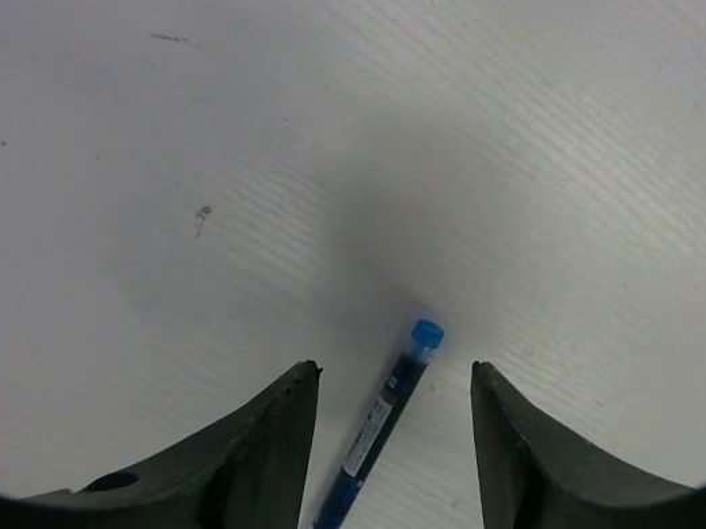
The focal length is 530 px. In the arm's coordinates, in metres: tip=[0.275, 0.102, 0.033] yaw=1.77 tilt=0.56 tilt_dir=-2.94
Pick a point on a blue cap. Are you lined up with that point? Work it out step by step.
Blue cap: pixel (426, 334)
Going straight down, the gripper lands at: (403, 344)
Gap right in the picture ~ 0.007 m
Gap up in the picture ~ 0.004 m
Picture right, in the arm's axes = (cos(yaw), sin(yaw)) = (cos(1.77), sin(1.77)) = (-0.198, 0.980)
Picture up, in the arm's axes = (-sin(yaw), cos(yaw)) = (-0.980, -0.198)
Move = gap right * picture right + gap up * picture up = 0.007 * (-0.198, 0.980) + 0.004 * (-0.980, -0.198) = (-0.005, 0.006) m
Target = tip + move = (0.275, 0.102) + (-0.005, 0.006) = (0.270, 0.108) m
Length of the move = sqrt((-0.005)**2 + 0.006**2) = 0.008 m
Lined up (within 0.02 m)? 0.008 < 0.02, so yes
